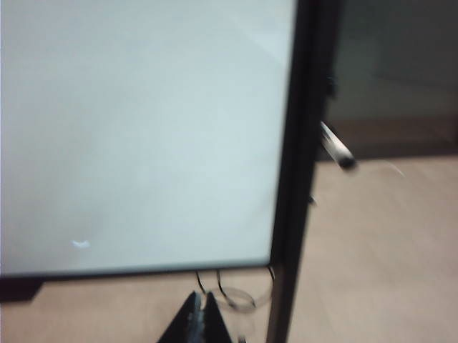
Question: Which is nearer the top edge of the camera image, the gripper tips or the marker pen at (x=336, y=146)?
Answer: The marker pen at (x=336, y=146).

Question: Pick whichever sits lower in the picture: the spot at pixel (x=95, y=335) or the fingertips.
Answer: The spot at pixel (x=95, y=335).

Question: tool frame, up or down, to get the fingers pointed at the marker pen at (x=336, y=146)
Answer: Down.

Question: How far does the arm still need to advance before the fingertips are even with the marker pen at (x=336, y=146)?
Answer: ~213 mm.

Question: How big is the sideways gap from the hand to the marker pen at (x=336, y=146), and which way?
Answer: Right by 102 mm.

